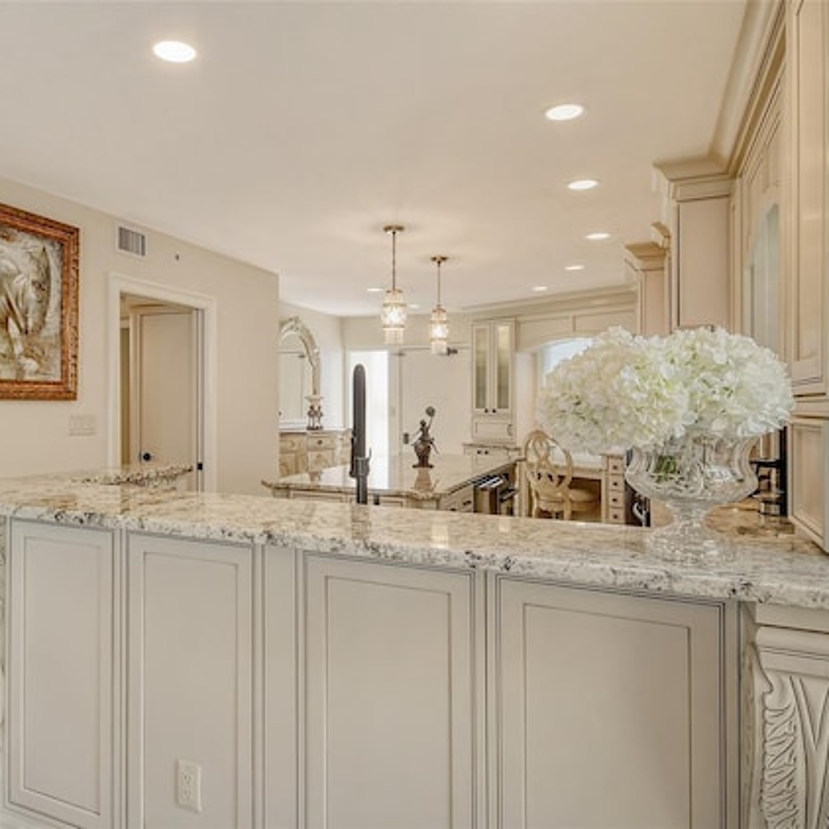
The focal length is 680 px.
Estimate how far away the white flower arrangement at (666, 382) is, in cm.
105.9
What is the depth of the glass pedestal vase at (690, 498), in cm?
112.5
